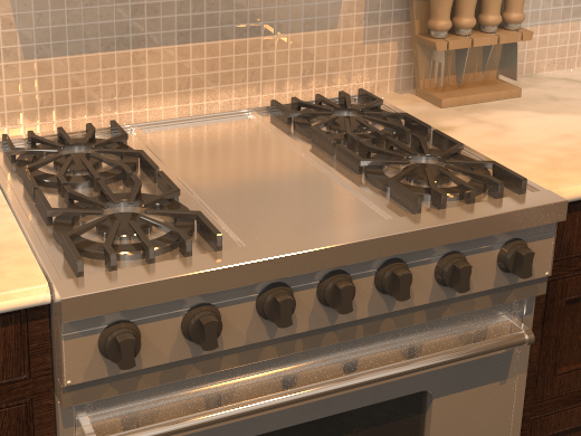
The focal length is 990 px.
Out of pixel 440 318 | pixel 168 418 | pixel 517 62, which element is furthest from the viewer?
pixel 517 62

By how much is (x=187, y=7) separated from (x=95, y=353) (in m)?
0.84

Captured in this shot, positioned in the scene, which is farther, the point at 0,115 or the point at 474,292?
the point at 0,115

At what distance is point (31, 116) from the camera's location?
198 cm

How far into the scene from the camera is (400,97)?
231 cm

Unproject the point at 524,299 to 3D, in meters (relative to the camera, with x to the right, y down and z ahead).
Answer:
(0.43, 0.15, 1.90)

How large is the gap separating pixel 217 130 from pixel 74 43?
350 mm

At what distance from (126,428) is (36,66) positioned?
2.48 ft

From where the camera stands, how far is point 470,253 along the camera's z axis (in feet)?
5.73

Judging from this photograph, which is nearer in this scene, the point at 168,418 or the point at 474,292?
the point at 168,418

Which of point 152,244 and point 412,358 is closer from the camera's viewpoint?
point 152,244

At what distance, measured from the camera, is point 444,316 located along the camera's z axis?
5.86 feet

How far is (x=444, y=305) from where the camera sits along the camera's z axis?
5.83 ft

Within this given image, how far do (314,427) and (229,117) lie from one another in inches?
27.3

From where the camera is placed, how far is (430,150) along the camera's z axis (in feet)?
6.43

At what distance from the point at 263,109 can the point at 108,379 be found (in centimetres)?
85

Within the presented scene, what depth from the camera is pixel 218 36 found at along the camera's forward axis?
2.09 metres

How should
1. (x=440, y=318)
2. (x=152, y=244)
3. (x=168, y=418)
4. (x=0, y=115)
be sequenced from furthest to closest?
(x=0, y=115)
(x=440, y=318)
(x=168, y=418)
(x=152, y=244)

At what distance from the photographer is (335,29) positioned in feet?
7.26

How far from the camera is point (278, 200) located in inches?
69.0

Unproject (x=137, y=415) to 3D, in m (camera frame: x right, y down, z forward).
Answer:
(-0.24, 0.31, 1.61)

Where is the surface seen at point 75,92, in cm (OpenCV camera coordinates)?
(-44, -26, 200)

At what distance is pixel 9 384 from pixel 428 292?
0.71m
